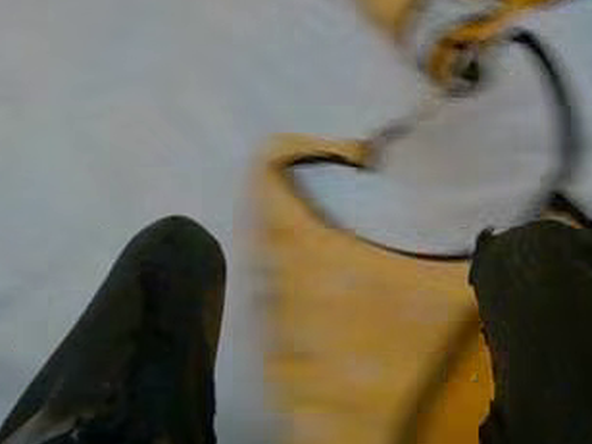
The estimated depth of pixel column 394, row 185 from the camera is 302 millimeters.
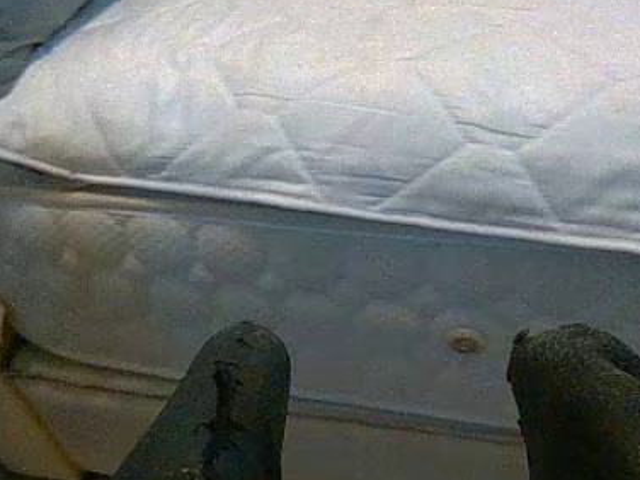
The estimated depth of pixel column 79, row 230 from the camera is 668 millimeters.
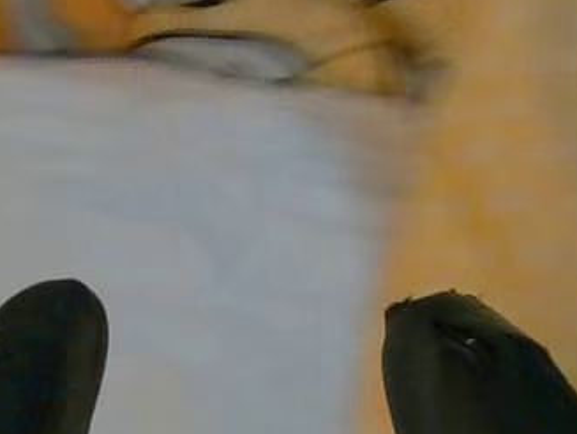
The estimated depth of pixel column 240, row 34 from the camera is 472 millimeters.
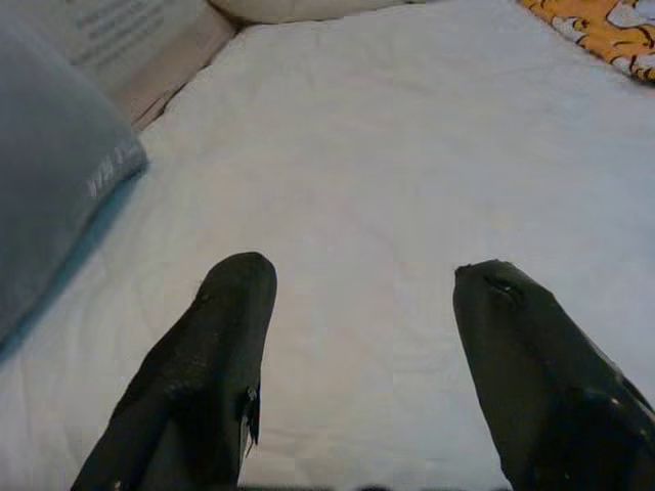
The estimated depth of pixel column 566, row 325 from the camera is 70 millimeters.
